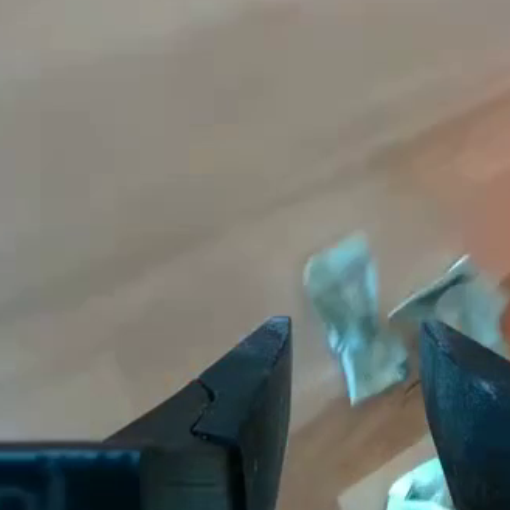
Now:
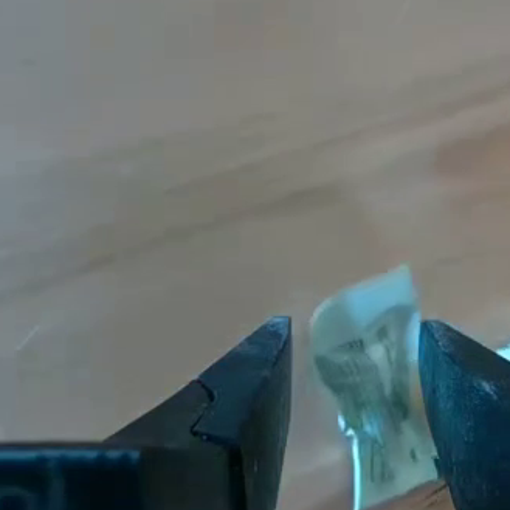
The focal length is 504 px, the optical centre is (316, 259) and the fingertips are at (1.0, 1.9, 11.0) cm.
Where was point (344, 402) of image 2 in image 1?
[332, 326]
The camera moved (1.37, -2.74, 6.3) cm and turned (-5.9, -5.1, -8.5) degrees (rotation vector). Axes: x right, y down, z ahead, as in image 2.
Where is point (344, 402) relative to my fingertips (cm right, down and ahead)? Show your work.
Same point in image 1: (332, 326)
Lens distortion: small
Corrected for the turn = (332, 326) rotated by (5.9, 5.1, 8.5) degrees = (370, 279)
Shift in y = 279 - 402 = -123 px
Pixels from centre = 279 - 259 = 20 px
Depth = (focal length × move down - pixels from centre × move ahead) / shift = (504 × (-2.74) - 20 × 6.3) / (-123) = (-1380.96 - 126) / (-123) = -1506.96 / (-123) = 12.3 cm
Right of the camera = (x - centre x) × depth / focal length = (344 - 316) × 12.3 / 504 = 0.7 cm
Down from the camera = (y - centre y) × depth / focal length = (402 - 259) × 12.3 / 504 = 3.5 cm
From the fingertips = (right, down, depth) - fingertips = (0.7, 3.5, 12.3) - (1.0, 1.9, 11.0) = (-0.3, 1.6, 1.3) cm
Between the fingers? no
